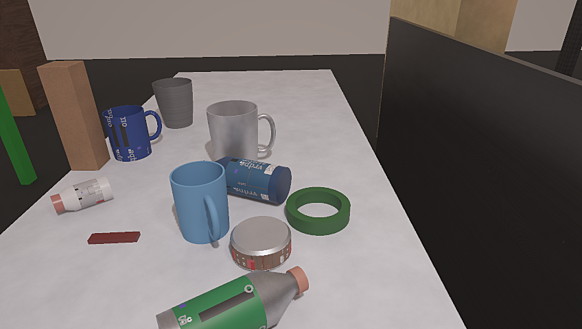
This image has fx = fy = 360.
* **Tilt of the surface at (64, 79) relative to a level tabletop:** 90 deg
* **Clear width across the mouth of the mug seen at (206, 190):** 7 centimeters
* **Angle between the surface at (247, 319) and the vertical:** 27 deg
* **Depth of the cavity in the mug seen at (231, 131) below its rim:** 12 centimeters
